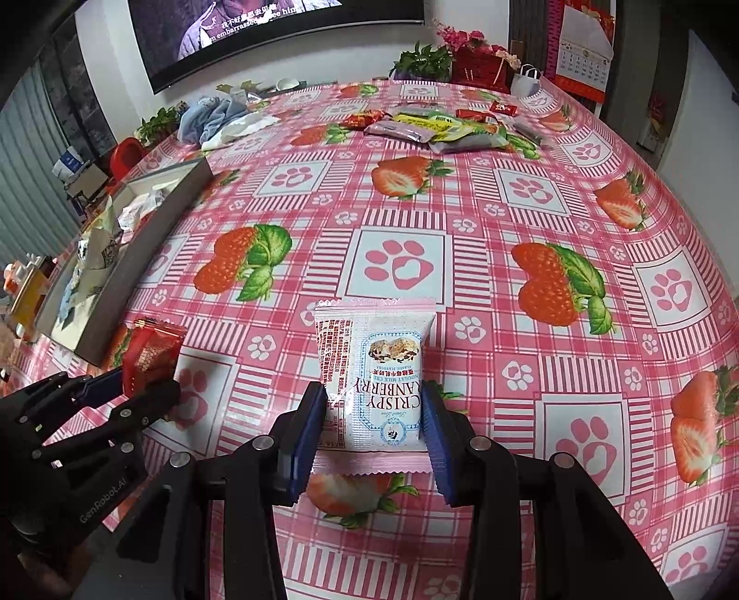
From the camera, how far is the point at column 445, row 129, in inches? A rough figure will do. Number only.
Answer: 12
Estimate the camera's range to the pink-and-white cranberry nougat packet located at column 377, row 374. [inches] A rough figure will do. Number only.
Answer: 5
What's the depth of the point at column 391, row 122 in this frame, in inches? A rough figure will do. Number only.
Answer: 12
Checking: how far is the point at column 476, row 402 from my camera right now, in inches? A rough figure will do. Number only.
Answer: 6
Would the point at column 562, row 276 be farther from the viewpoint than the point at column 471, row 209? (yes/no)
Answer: No
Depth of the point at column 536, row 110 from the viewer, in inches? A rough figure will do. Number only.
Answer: 15
